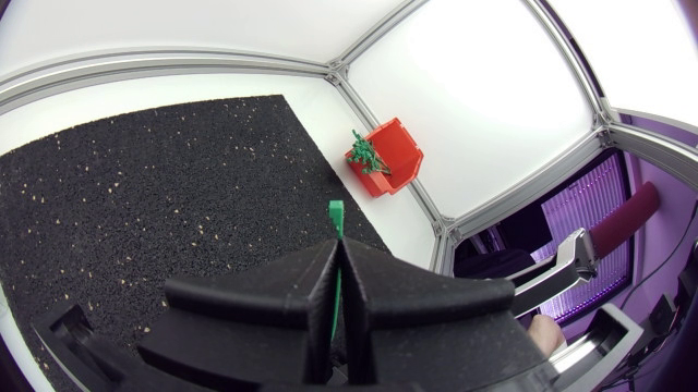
Check whether the distance from the camera to point column 194, row 48 exceeds 10cm. (yes/no) -> Yes.
How far is point column 354, row 45 from point column 194, row 48, in centimeters? -> 56.5cm.
Which object, point column 272, row 200 or point column 354, row 45, has more distance to the camera? -> Point column 354, row 45.
I want to know how far point column 492, row 248 is from the camera. Use centimeters. -> 161.7cm.
